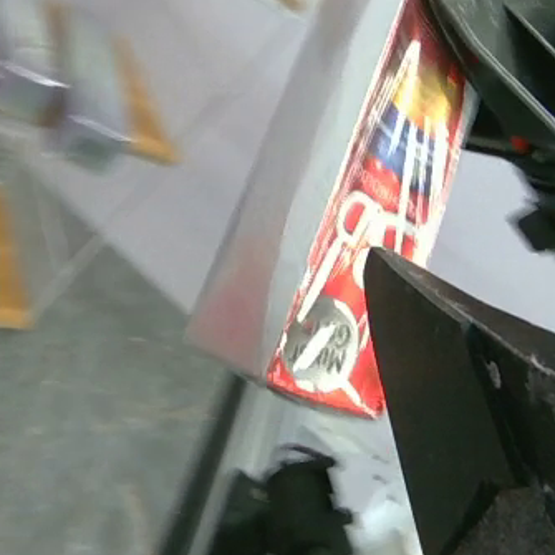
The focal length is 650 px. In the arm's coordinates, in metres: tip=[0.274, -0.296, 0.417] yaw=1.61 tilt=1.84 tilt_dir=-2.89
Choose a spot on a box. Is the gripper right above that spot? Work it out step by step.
Box: at (371, 151)
Going straight down, the gripper lands: below the image
Gap right in the image: about 0.049 m
Gap up in the image: about 0.058 m
Image right, in the arm's axes = (cos(yaw), sin(yaw)) = (cos(1.61), sin(1.61)) = (-0.039, 0.999)
Image up, in the arm's axes = (-sin(yaw), cos(yaw)) = (-0.999, -0.039)
Move = gap right * image right + gap up * image up = 0.049 * (-0.039, 0.999) + 0.058 * (-0.999, -0.039) = (-0.060, 0.047) m
Goal = tip + move = (0.274, -0.296) + (-0.060, 0.047) = (0.214, -0.249) m
Distance to move = sqrt((-0.060)^2 + 0.047^2) = 0.076 m
Lined up (within 0.02 m)? 0.076 >= 0.02, so no
